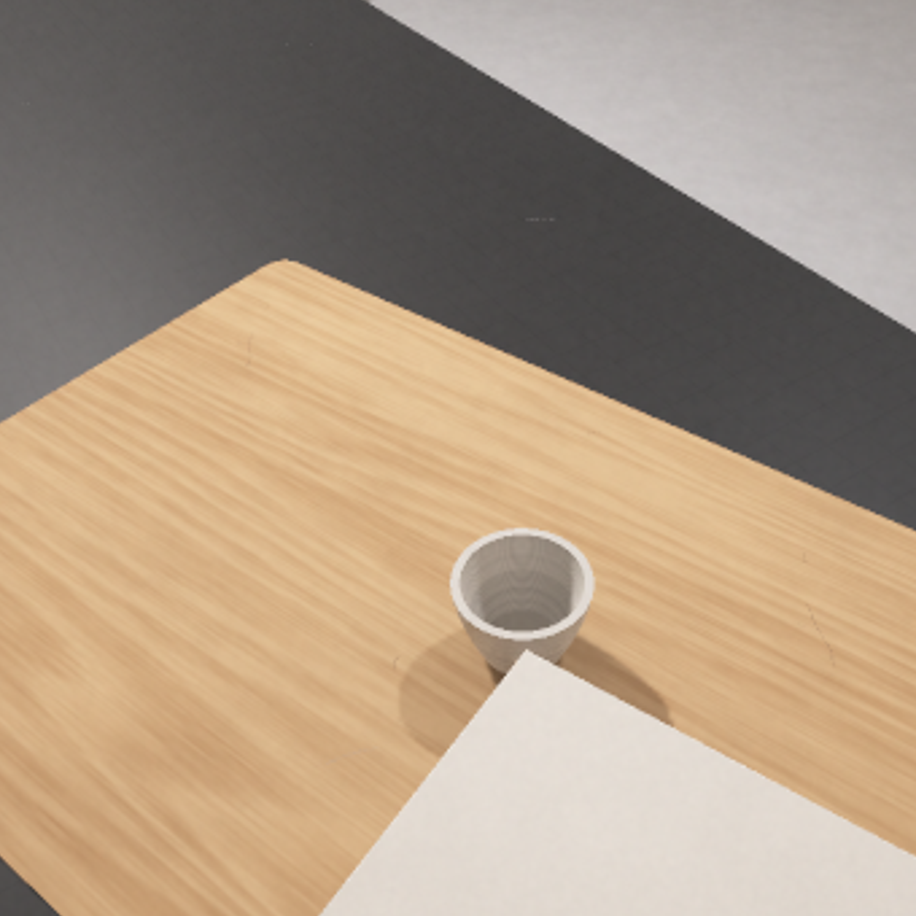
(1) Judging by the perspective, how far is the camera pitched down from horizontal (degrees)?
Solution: 43 degrees
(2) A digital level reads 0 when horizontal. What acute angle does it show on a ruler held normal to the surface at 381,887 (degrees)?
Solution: 90 degrees
